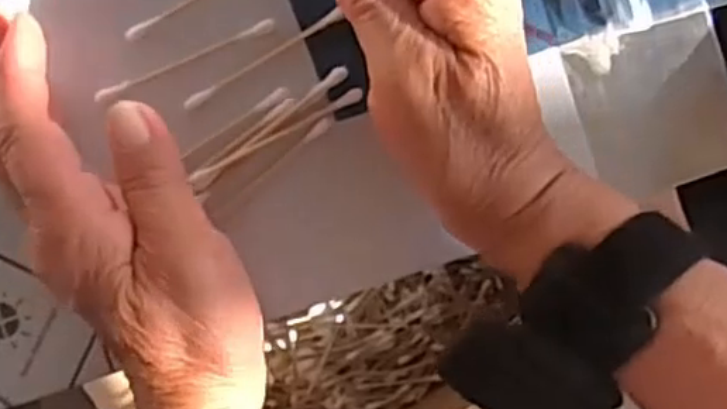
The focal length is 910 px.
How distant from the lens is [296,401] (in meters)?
0.757

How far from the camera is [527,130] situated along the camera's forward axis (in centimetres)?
28.2

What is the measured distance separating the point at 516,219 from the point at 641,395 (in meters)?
0.062

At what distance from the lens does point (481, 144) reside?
0.278 metres

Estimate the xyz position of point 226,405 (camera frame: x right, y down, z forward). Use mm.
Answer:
(-44, 64, 292)

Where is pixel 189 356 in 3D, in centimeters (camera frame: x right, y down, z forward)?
(-5.5, 4.7, 28.5)

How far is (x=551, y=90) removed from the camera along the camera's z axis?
350 mm

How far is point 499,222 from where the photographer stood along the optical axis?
0.284 m

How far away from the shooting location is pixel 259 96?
1.136 ft

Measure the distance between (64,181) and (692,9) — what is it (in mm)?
235

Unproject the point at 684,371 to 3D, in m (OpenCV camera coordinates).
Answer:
(0.090, 0.047, 0.262)

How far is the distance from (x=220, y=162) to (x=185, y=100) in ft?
0.089

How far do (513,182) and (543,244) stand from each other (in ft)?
0.069

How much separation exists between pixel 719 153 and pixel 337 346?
0.423m

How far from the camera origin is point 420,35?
0.273 meters

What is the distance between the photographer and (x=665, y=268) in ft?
0.897

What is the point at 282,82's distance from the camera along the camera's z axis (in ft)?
1.136
